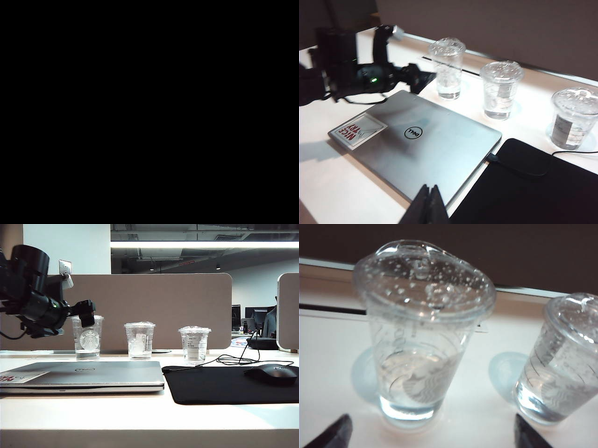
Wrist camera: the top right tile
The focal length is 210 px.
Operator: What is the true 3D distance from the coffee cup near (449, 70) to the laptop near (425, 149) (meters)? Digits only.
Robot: 0.219
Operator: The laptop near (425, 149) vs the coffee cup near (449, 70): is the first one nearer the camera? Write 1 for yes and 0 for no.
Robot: 1
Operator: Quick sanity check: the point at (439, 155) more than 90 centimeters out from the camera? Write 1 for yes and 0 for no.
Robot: 0
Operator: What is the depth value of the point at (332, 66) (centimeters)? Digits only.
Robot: 32.8
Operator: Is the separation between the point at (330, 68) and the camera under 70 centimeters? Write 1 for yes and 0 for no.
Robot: 1
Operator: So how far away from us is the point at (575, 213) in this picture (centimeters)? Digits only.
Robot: 33.4
